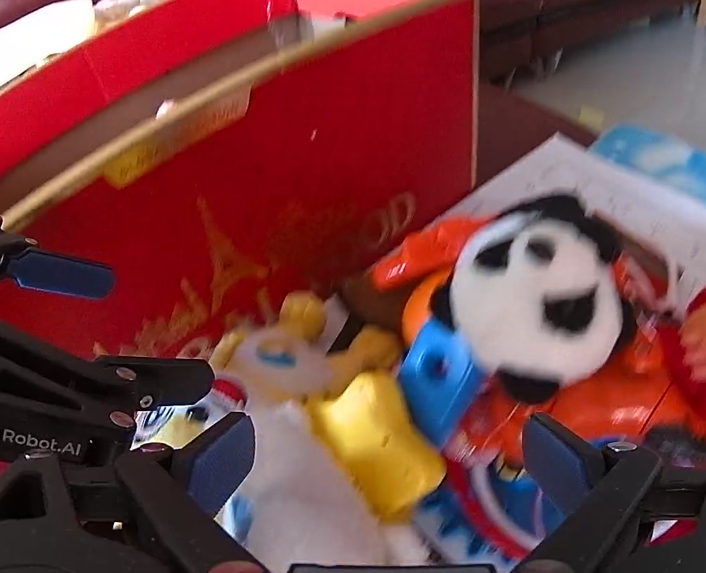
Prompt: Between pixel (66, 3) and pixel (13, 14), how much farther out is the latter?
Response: Approx. 0.254 m

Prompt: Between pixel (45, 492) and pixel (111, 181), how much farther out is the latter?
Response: Approx. 0.188 m

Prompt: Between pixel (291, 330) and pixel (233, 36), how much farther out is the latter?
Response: Approx. 0.122 m

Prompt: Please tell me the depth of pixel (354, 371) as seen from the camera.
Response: Approx. 0.334 m

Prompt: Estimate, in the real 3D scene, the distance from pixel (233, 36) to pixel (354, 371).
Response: Approx. 0.375 m

